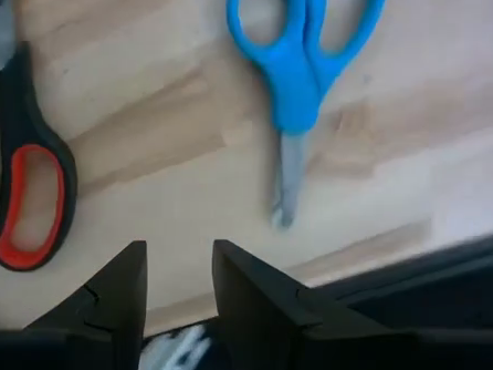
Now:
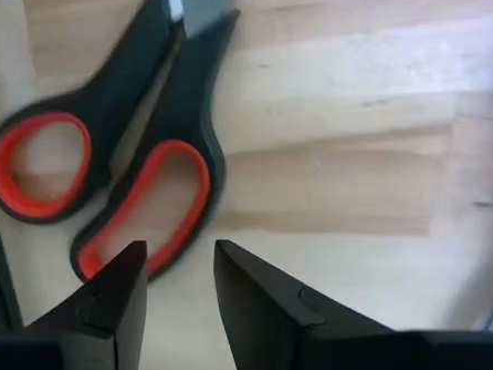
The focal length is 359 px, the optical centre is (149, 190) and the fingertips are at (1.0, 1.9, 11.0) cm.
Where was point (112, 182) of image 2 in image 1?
out of view
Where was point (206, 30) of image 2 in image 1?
[9, 62]
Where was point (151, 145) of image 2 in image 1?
[10, 154]
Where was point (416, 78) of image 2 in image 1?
[165, 46]
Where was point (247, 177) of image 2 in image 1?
[91, 151]
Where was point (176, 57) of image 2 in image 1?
out of view
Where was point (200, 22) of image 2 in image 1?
[3, 58]
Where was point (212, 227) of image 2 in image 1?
[81, 195]
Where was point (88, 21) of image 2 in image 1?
out of view
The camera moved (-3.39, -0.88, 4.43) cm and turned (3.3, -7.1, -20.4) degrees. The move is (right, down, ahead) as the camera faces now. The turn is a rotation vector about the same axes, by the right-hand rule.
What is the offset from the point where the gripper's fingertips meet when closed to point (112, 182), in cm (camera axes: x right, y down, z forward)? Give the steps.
In image 1: out of view, so can't triangulate
Estimated depth ≈ 13.1 cm
Right of the camera = (x - centre x) × depth / focal length = (112 - 149) × 13.1 / 359 = -1.4 cm
Down from the camera = (y - centre y) × depth / focal length = (182 - 190) × 13.1 / 359 = -0.3 cm
Offset = (right, down, depth) - fingertips = (-1.4, -0.3, 13.1) - (1.0, 1.9, 11.0) = (-2.4, -2.2, 2.1) cm
Between the fingers? no
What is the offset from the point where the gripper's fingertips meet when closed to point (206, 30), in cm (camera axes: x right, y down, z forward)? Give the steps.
In image 1: (9, 62)
Lens distortion: small
With the camera's turn undone = (9, 62) rotated by (-3.3, 7.1, 20.4) degrees = (106, 57)
Parallax in x = 106 - 206 = -100 px
Pixels from centre = 106 - 149 = -43 px
Depth = (focal length × move right - pixels from centre × move ahead) / parallax = (359 × (-3.39) - (-43) × 4.43) / (-100) = (-1217.01 - (-190.49)) / (-100) = -1026.52 / (-100) = 10.3 cm
Right of the camera = (x - centre x) × depth / focal length = (206 - 149) × 10.3 / 359 = 1.6 cm
Down from the camera = (y - centre y) × depth / focal length = (30 - 190) × 10.3 / 359 = -4.6 cm
Offset = (right, down, depth) - fingertips = (1.6, -4.6, 10.3) - (1.0, 1.9, 11.0) = (0.6, -6.5, -0.7) cm
Between the fingers? no
